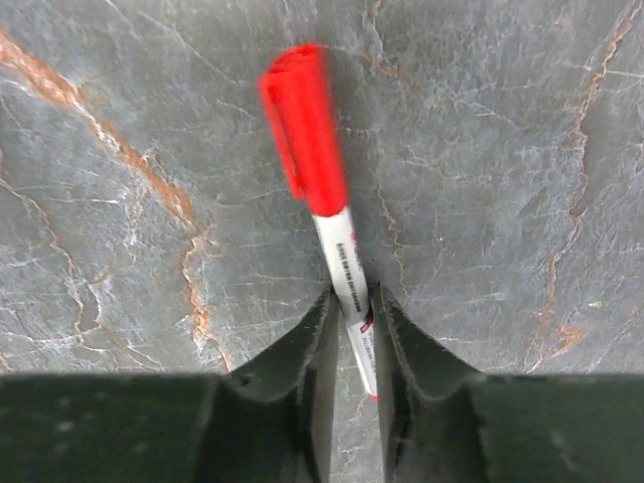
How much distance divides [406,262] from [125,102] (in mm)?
92

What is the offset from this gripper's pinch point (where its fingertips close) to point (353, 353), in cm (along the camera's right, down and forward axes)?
(0.1, 2.7, 2.2)

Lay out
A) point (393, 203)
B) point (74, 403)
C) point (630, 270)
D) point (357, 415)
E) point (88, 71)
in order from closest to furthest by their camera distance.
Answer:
point (74, 403)
point (88, 71)
point (393, 203)
point (630, 270)
point (357, 415)

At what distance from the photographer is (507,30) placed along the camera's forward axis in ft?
0.321

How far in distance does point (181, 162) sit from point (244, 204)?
2.0cm

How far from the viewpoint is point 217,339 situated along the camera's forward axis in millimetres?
163

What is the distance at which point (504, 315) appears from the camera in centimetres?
16.4

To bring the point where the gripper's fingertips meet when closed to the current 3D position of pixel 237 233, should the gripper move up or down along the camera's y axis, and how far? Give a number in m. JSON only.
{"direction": "up", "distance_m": 0.020}

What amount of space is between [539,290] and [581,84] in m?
0.078

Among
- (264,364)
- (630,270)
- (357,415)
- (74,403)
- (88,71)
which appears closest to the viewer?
(74,403)

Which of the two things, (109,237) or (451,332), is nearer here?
(109,237)

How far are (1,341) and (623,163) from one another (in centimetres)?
21.1

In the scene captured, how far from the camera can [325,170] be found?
110mm

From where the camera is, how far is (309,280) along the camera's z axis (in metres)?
0.146

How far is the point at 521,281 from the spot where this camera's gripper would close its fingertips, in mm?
61

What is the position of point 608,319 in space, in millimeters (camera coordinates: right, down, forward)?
(118, 32, 169)

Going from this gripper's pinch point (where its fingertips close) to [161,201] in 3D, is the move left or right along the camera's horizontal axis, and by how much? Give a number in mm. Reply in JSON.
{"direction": "left", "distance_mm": 56}

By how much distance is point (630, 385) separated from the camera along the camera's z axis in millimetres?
32

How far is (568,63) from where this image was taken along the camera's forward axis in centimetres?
10.3

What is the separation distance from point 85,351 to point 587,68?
18.4 cm

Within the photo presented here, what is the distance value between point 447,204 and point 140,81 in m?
0.087

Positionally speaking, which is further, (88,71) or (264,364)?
(88,71)

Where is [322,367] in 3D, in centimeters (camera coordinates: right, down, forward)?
(0.0, 2.5, 8.7)

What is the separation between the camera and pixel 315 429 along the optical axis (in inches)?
2.85

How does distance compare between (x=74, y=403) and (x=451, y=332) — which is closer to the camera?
(x=74, y=403)

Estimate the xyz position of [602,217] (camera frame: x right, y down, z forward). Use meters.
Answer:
(0.092, -0.008, 0.134)

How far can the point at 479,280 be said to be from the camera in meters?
0.151
